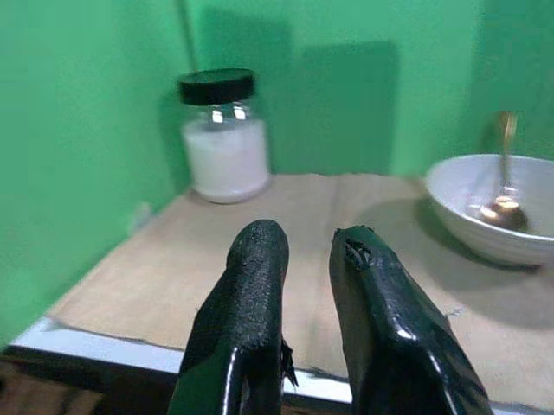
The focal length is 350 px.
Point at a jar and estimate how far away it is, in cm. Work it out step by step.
Position in the image: (222, 138)
Edge pixels: (183, 140), (265, 131)
Apparent size = √((265 - 183)² + (140 - 131)²) = 82 px
Real size ≈ 10.5 cm
Depth = focal length · real size / apparent size = 350 · 10.5 / 82 = 44.8 cm
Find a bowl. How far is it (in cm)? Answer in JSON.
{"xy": [493, 203], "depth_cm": 37.3}
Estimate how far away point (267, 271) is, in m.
0.074
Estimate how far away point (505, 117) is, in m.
0.415
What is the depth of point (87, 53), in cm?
34.0
